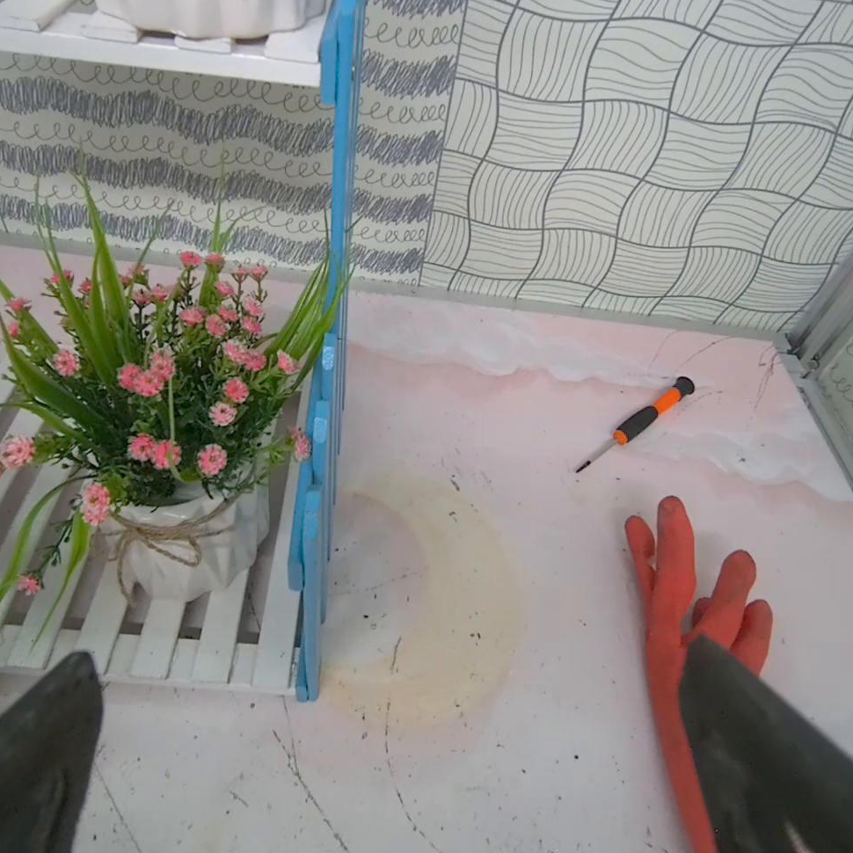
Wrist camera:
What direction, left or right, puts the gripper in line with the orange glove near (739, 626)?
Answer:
right
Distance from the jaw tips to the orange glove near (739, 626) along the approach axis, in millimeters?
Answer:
174
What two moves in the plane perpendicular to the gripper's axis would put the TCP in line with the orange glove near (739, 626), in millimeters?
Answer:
right by 203, then down by 198
